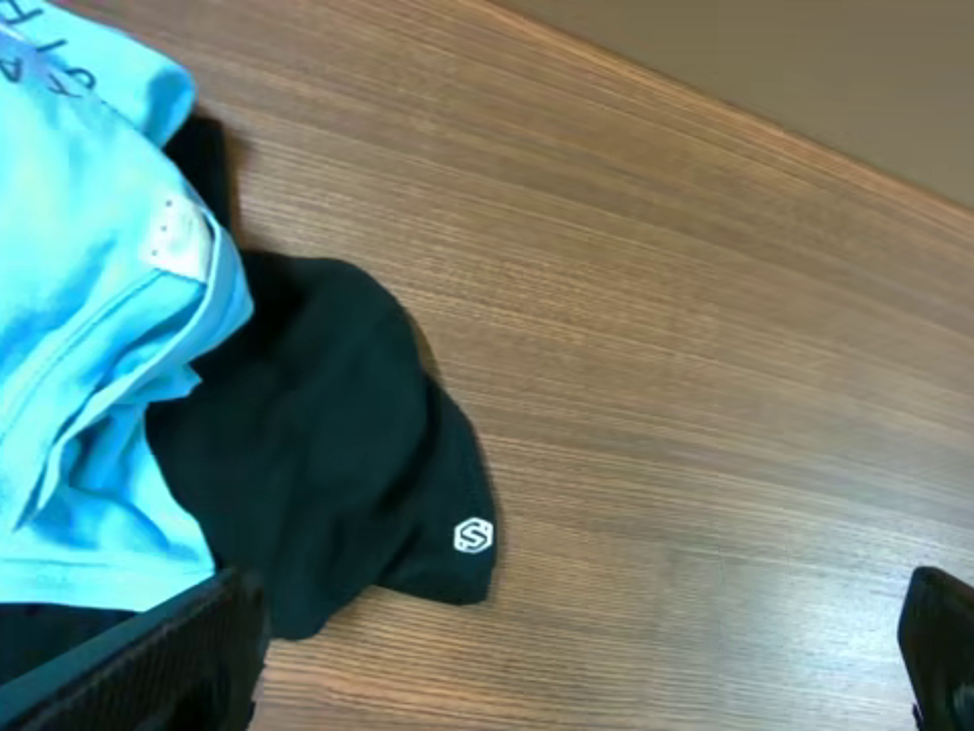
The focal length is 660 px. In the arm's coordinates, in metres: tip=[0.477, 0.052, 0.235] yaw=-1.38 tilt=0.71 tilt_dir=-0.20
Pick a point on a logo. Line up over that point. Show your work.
Logo: at (473, 535)
Going straight down, the gripper lands at: (434, 527)
Gap right in the picture ≈ 0.019 m
Gap up in the picture ≈ -0.004 m
Picture right, in the arm's axes = (cos(yaw), sin(yaw)) = (cos(-1.38), sin(-1.38)) = (0.190, -0.982)
Picture up, in the arm's axes = (-sin(yaw), cos(yaw)) = (0.982, 0.190)
Move = gap right × picture right + gap up × picture up = 0.019 × (0.190, -0.982) + (-0.004) × (0.982, 0.190) = (0.000, -0.019) m
Goal = tip + move = (0.477, 0.052) + (0.000, -0.019) = (0.477, 0.033) m
Distance to move = √(0.000² + (-0.019)²) = 0.019 m
Lined up before moving (within 0.02 m)? 0.019 < 0.02, so yes
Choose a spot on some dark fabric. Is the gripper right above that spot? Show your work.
Dark fabric: at (315, 447)
Going straight down, the gripper lands at: (434, 527)
Gap right in the picture ≈ -0.053 m
Gap up in the picture ≈ 0.035 m
Picture right, in the arm's axes = (cos(yaw), sin(yaw)) = (cos(-1.38), sin(-1.38)) = (0.190, -0.982)
Picture up, in the arm's axes = (-sin(yaw), cos(yaw)) = (0.982, 0.190)
Move = gap right × picture right + gap up × picture up = -0.053 × (0.190, -0.982) + 0.035 × (0.982, 0.190) = (0.024, 0.059) m
Goal = tip + move = (0.477, 0.052) + (0.024, 0.059) = (0.501, 0.111) m
Distance to move = √(0.024² + 0.059²) = 0.064 m
Lined up (within 0.02 m)? 0.064 ≥ 0.02, so no
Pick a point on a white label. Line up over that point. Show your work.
White label: at (175, 250)
Going straight down, the gripper lands at: (434, 527)
Gap right in the picture ≈ -0.101 m
Gap up in the picture ≈ 0.098 m
Picture right, in the arm's axes = (cos(yaw), sin(yaw)) = (cos(-1.38), sin(-1.38)) = (0.190, -0.982)
Picture up, in the arm's axes = (-sin(yaw), cos(yaw)) = (0.982, 0.190)
Move = gap right × picture right + gap up × picture up = -0.101 × (0.190, -0.982) + 0.098 × (0.982, 0.190) = (0.077, 0.118) m
Goal = tip + move = (0.477, 0.052) + (0.077, 0.118) = (0.554, 0.170) m
Distance to move = √(0.077² + 0.118²) = 0.141 m
Lined up before moving (within 0.02 m)? 0.141 ≥ 0.02, so no
